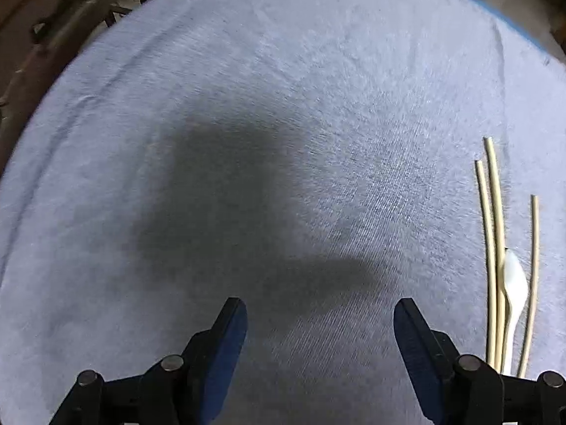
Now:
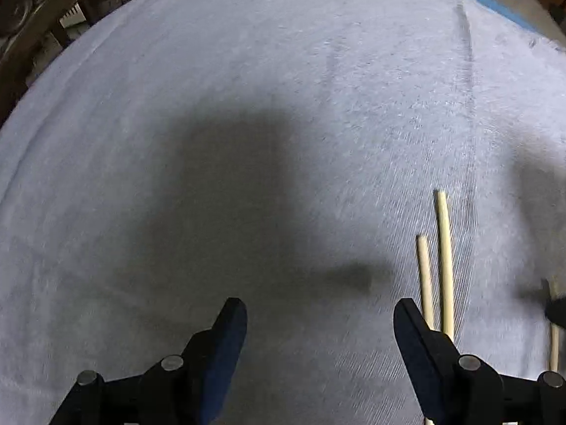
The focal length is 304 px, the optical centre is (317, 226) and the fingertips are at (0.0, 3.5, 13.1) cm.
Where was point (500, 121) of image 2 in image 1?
[517, 140]
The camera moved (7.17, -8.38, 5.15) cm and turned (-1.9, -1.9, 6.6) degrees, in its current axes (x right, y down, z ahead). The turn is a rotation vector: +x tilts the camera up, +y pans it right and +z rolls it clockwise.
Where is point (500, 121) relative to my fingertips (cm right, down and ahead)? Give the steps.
In image 1: (517, 140)
Lens distortion: too large to triangulate
Estimated depth ~ 20.3 cm
Right of the camera ~ 14.7 cm
Down from the camera ~ -8.5 cm
From the fingertips = (right, down, depth) - fingertips = (14.7, -8.5, 20.3) - (0.0, 3.5, 13.1) = (14.7, -12.0, 7.2) cm
If I closed now, would that point be between the fingertips? no
